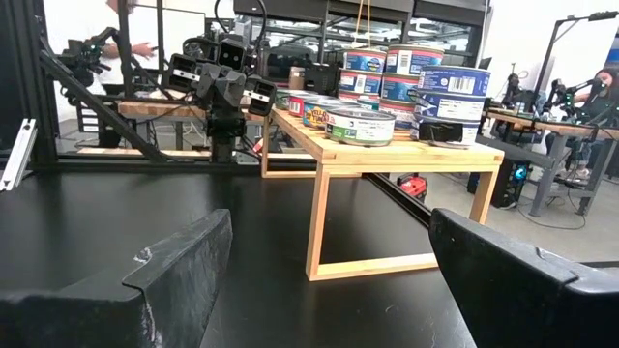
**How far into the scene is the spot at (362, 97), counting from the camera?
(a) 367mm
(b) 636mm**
b

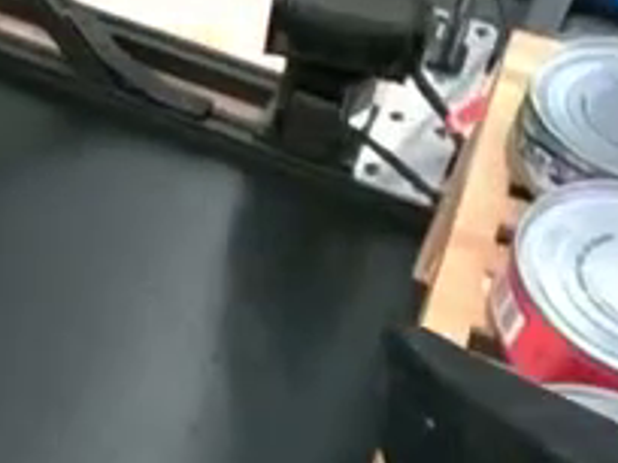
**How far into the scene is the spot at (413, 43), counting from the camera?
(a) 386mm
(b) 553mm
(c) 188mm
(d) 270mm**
b

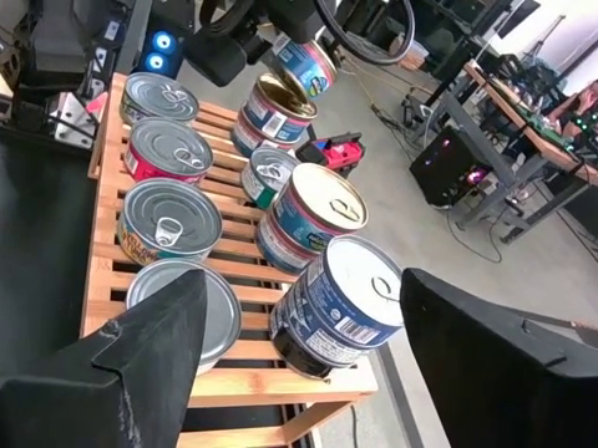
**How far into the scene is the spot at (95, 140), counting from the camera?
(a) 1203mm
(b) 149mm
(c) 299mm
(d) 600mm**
d

